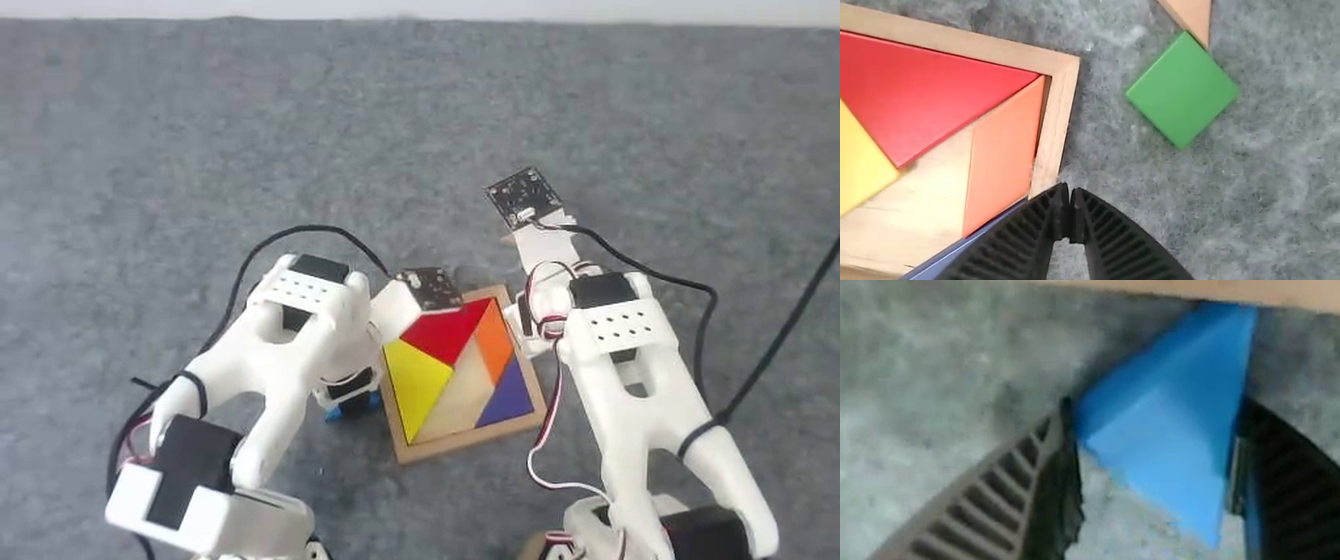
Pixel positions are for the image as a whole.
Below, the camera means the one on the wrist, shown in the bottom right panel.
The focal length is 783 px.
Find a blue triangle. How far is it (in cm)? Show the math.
Location: (1173, 407)
Opposite edges: (1073, 415), (1238, 427)
Size in the image = sqrt((1238 - 1073)^2 + (427 - 415)^2) = 165 px
Physical size: about 2.5 cm
Distance = focal length * physical size / size in the image = 783 * 2.5 / 165 = 11.9 cm
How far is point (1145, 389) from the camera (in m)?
0.11
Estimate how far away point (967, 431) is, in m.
0.12
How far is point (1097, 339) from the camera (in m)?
0.12
